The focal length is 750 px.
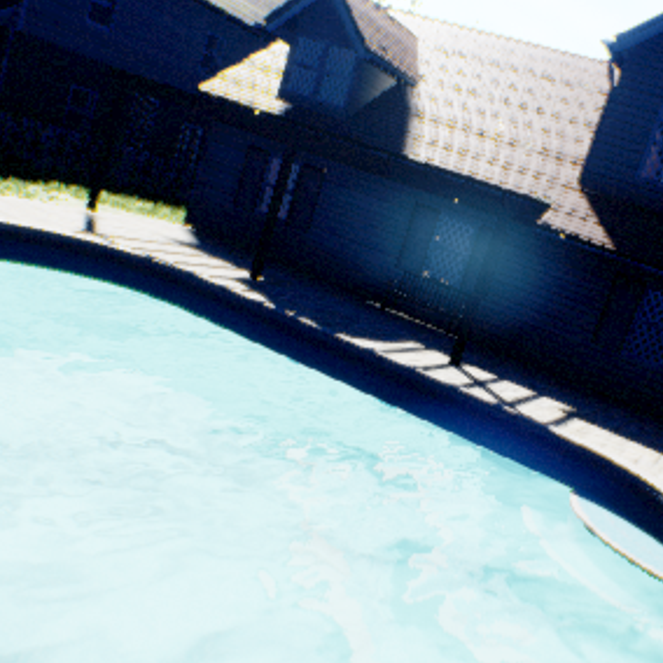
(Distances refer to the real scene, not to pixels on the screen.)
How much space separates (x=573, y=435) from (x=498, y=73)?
1255 cm

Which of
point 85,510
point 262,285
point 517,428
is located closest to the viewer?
point 85,510

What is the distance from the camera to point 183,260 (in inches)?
623

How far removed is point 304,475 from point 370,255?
6.74 metres

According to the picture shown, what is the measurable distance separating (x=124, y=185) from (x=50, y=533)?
17.6 metres

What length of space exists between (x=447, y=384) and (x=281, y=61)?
13.1 metres

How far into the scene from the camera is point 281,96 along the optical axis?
64.9ft

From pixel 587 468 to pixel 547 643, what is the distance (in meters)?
3.41

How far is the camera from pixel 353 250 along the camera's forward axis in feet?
60.5

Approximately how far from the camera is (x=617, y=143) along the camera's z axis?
49.2 ft

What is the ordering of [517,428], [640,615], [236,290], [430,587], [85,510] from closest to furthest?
1. [640,615]
2. [430,587]
3. [85,510]
4. [517,428]
5. [236,290]

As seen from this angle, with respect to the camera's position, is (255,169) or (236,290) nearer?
(236,290)

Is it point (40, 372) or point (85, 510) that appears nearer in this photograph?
point (85, 510)

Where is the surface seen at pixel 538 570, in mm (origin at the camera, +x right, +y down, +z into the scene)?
(2650, 3067, 9096)

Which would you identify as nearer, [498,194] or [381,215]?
[498,194]

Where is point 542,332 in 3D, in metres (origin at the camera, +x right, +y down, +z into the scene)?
(4.69, 0.04, 15.88)

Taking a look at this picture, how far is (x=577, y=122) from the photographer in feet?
58.4

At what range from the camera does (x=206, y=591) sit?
917cm

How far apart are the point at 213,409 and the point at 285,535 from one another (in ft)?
14.0

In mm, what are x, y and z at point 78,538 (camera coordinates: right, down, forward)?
(-2951, 2527, 9676)

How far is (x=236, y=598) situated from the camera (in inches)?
361

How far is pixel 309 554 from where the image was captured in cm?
1013

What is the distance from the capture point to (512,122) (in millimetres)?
18075
